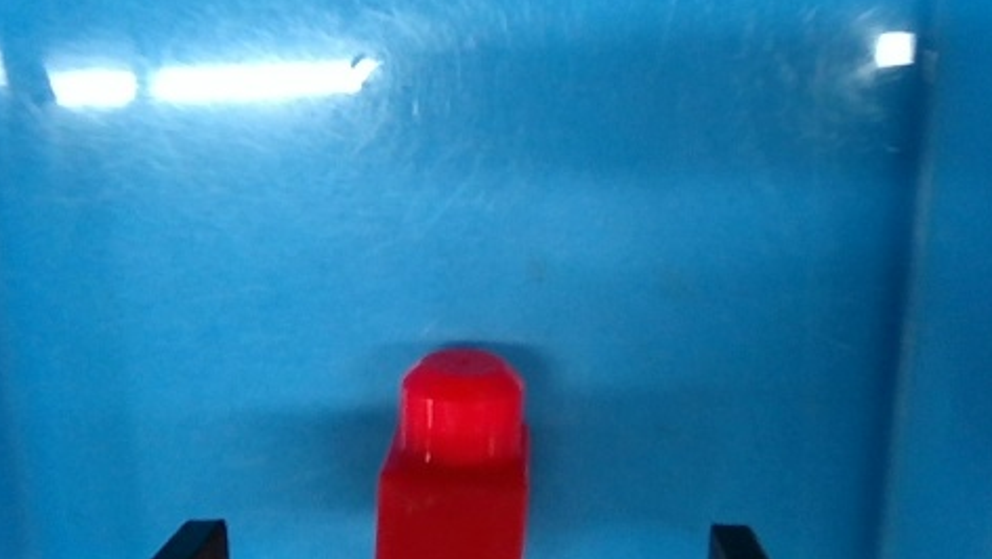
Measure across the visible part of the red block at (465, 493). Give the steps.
Physical span ≈ 3.0 cm
Opposite edges: (379, 487), (528, 498)
Span in the image = √((528 - 379)² + (498 - 487)²) = 149 px
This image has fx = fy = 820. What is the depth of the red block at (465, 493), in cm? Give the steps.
Depth = focal length · physical span / span in the image = 820 · 3.0 / 149 = 16.5 cm
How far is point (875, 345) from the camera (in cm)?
19.1
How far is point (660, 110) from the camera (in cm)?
18.0
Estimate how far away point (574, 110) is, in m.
0.181
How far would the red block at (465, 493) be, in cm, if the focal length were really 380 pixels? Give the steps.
Depth = focal length · physical span / span in the image = 380 · 3.0 / 149 = 7.7 cm
